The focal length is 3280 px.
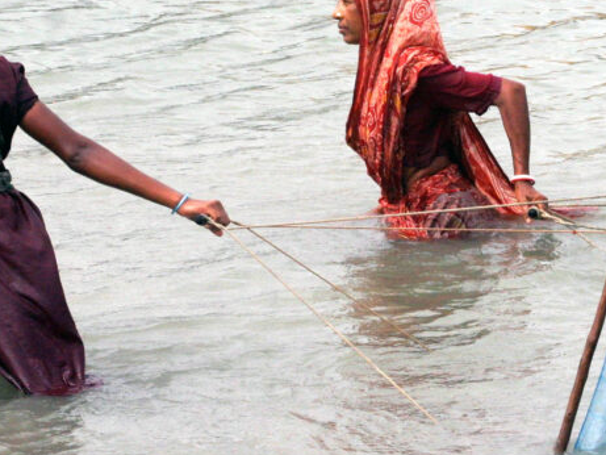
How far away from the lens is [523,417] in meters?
9.58

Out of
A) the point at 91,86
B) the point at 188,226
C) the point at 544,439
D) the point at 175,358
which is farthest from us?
the point at 91,86

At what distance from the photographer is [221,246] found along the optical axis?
1355 cm

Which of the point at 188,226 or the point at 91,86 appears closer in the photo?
the point at 188,226

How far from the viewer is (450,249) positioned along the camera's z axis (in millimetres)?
13059

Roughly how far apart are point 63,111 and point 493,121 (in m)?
2.30

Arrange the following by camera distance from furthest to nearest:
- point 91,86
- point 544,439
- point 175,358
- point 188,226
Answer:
point 91,86 → point 188,226 → point 175,358 → point 544,439

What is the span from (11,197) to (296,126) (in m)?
7.61

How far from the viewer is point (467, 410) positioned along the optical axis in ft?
31.9

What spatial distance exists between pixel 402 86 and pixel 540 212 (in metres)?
1.02

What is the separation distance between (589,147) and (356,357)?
561 centimetres

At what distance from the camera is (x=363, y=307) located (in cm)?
1186

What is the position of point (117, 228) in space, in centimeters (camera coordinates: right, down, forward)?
(-79, 0, 1402)

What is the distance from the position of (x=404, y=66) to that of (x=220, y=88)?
5595mm

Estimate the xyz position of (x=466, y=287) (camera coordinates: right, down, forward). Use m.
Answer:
(0.61, 0.22, 12.22)

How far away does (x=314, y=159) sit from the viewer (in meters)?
16.0

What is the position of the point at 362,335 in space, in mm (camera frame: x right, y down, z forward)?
(203, 371, 11230)

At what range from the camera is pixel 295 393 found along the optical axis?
1014cm

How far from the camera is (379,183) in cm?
1349

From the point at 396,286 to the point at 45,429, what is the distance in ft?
10.3

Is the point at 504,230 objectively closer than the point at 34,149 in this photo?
Yes

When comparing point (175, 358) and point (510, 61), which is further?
point (510, 61)

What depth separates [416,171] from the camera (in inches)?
525
